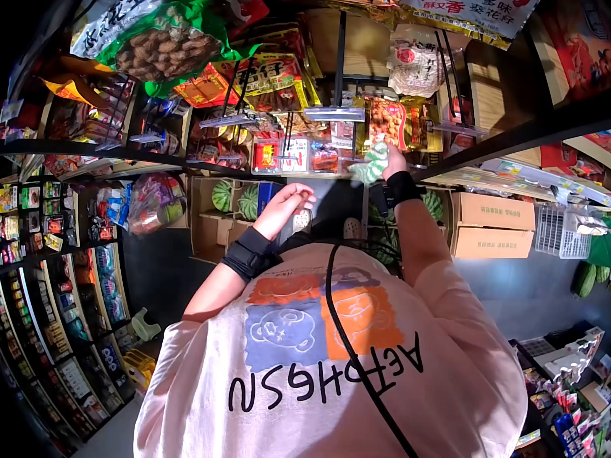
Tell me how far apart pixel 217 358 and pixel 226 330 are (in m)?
0.035

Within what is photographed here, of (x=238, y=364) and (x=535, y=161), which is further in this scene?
(x=535, y=161)

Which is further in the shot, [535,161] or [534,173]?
[534,173]

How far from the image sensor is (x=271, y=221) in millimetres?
416

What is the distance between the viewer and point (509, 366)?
0.123m

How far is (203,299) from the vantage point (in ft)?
1.192

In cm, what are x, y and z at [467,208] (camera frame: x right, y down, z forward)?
(77.6, -10.4, 93.8)

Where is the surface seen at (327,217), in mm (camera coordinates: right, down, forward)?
(134, -71, 1410)

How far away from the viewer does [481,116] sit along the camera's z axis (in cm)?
34.5

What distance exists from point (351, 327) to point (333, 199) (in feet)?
3.956

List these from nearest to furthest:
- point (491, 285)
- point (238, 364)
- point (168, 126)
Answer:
1. point (238, 364)
2. point (168, 126)
3. point (491, 285)

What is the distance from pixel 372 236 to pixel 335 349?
1.213 m

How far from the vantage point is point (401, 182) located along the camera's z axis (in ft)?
1.552

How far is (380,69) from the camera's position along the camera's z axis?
59.2 centimetres

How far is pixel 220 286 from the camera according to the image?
374 millimetres

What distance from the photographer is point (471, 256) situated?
1.026 m

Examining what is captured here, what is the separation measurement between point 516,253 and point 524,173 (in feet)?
2.566

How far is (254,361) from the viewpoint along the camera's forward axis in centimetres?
19.2

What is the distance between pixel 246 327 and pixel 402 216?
358 mm

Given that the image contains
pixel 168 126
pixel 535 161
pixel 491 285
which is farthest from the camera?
pixel 491 285

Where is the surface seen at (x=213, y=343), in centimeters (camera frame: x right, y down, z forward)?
(-10.2, 12.1, 21.8)

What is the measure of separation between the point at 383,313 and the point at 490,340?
0.387 feet
